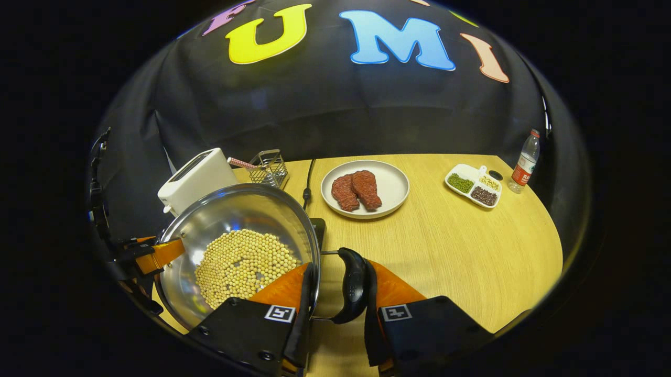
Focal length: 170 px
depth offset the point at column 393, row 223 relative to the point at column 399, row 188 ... -0.068 metres.
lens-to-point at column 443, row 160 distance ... 0.478 metres.
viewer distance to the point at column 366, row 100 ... 0.449 metres.
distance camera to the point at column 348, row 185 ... 0.401 metres.
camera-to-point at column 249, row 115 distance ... 0.493 metres.
